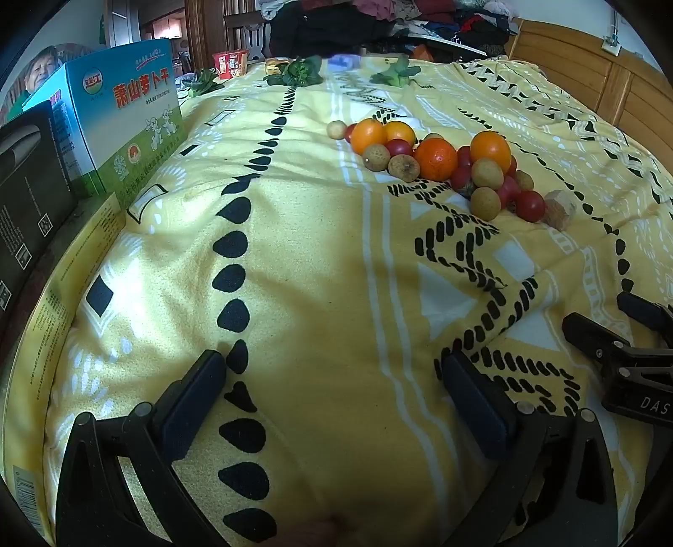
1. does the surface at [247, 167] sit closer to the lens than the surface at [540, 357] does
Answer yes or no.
No
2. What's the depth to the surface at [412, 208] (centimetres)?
12
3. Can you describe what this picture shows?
A group of round fruits lies on a patterned cloth, with boxes on the left, leafy green items and a pile of clothes further back, and black gripper jaws in the foreground.
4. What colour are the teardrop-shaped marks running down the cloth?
The teardrop-shaped marks are black.
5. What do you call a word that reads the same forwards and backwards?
A palindrome
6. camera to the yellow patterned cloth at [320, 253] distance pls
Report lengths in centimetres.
12
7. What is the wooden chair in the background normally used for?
Sitting on
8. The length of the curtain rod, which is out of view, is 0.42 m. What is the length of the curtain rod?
The curtain rod is 0.42 m long.
